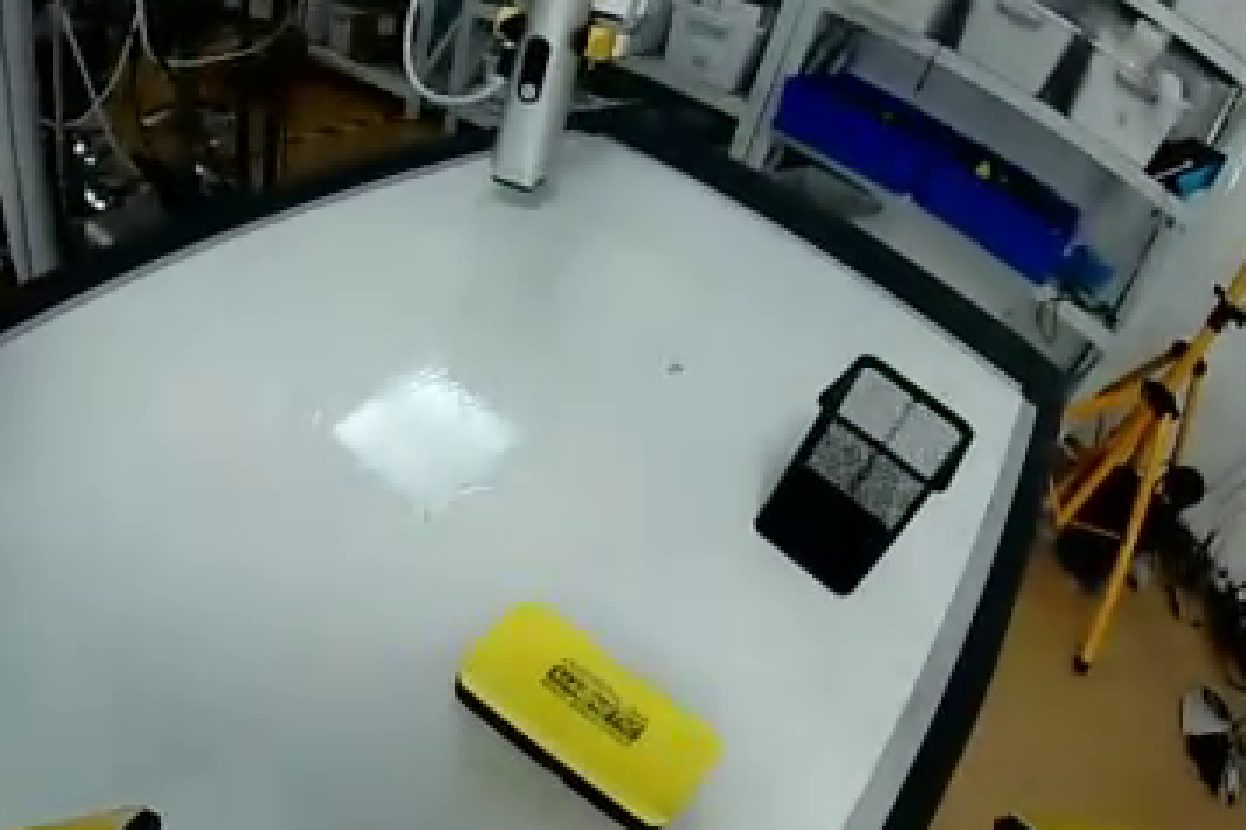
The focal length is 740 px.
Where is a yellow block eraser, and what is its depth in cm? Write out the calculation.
Position in the image: (540, 681)
Endpoints: (485, 641), (690, 794)
Apparent span = √((690 - 485)² + (794 - 641)²) = 256 px
Real span ≈ 10.5 cm
Distance = focal length × real span / apparent span = 740 × 10.5 / 256 = 30.4 cm
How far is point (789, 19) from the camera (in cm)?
160.5
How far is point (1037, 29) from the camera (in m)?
1.227
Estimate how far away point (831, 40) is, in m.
1.797
